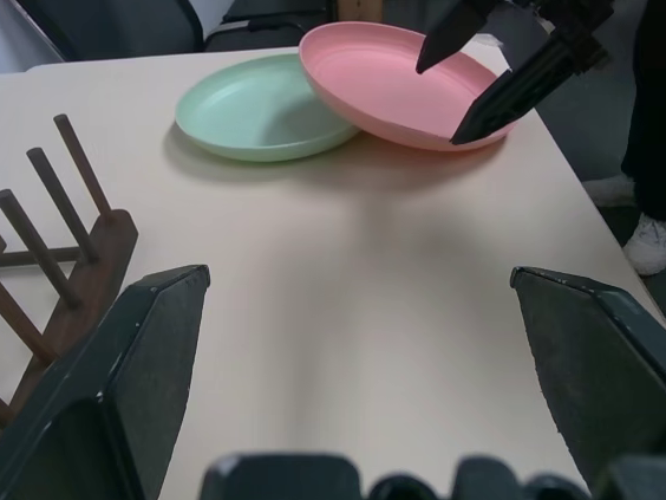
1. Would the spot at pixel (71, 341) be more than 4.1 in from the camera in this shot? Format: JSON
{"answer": true}
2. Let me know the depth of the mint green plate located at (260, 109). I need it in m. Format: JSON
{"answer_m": 0.440}
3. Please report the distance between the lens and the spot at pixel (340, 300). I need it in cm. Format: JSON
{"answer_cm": 26.7}
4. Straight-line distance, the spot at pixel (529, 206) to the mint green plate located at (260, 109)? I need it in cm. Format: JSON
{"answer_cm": 25.8}
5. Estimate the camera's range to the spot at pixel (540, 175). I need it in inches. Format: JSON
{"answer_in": 13.5}
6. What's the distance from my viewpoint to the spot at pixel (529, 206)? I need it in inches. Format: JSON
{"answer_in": 12.6}
